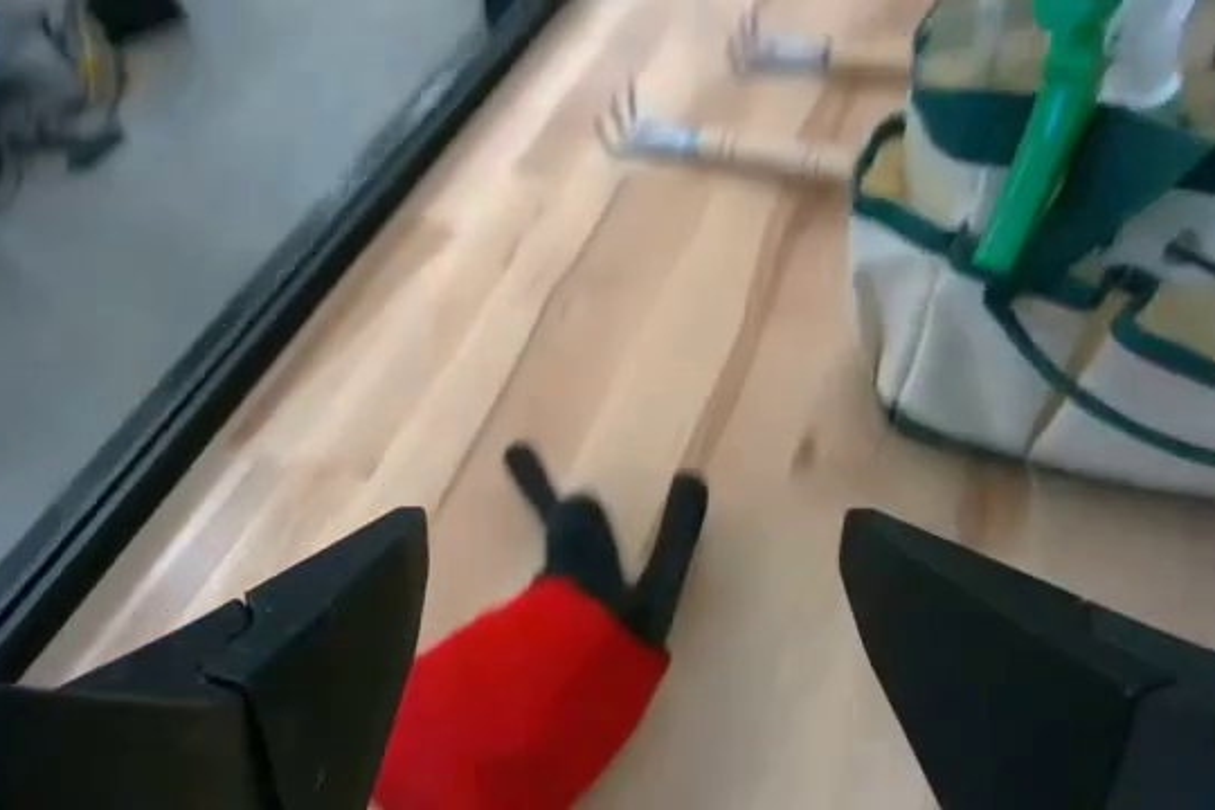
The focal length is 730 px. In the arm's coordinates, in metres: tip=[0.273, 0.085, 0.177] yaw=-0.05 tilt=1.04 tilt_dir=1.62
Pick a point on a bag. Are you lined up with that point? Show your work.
Bag: at (1092, 367)
Going straight down, the gripper lands at: (687, 795)
Gap right in the image ≈ 0.134 m
Gap up in the image ≈ 0.094 m
Image right, in the arm's axes = (cos(yaw), sin(yaw)) = (cos(-0.05), sin(-0.05)) = (0.999, -0.050)
Image up, in the arm's axes = (-sin(yaw), cos(yaw)) = (0.050, 0.999)
Move = gap right × image right + gap up × image up = 0.134 × (0.999, -0.050) + 0.094 × (0.050, 0.999) = (0.139, 0.087) m
New position = tip + move = (0.273, 0.085) + (0.139, 0.087) = (0.412, 0.172) m
Distance to move = √(0.139² + 0.087²) = 0.164 m
Lined up (within 0.02 m)? 0.164 ≥ 0.02, so no
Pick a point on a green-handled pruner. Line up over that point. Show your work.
Green-handled pruner: at (1083, 77)
Going straight down, the gripper lands at: (687, 795)
Gap right in the image ≈ 0.115 m
Gap up in the image ≈ 0.120 m
Image right, in the arm's axes = (cos(yaw), sin(yaw)) = (cos(-0.05), sin(-0.05)) = (0.999, -0.050)
Image up, in the arm's axes = (-sin(yaw), cos(yaw)) = (0.050, 0.999)
Move = gap right × image right + gap up × image up = 0.115 × (0.999, -0.050) + 0.120 × (0.050, 0.999) = (0.121, 0.114) m
New position = tip + move = (0.273, 0.085) + (0.121, 0.114) = (0.394, 0.199) m
Distance to move = √(0.121² + 0.114²) = 0.166 m
Already lined up (within 0.02 m)? 0.166 ≥ 0.02, so no
